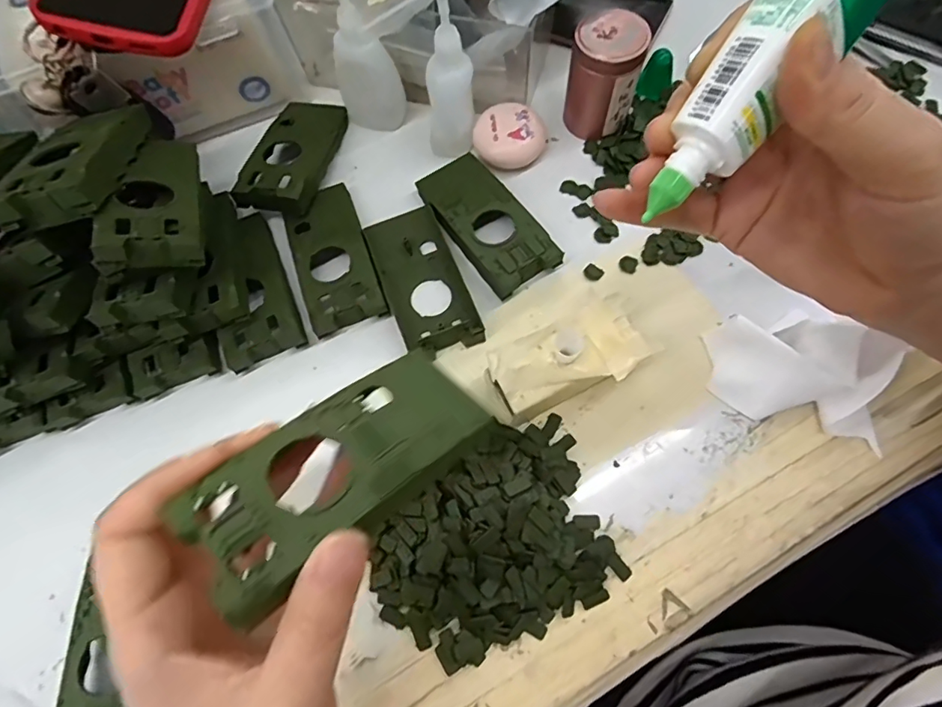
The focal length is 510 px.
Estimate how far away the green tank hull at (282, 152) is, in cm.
34.8
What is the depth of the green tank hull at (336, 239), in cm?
32.3
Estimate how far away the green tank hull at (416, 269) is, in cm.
31.5
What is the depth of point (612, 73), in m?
0.311
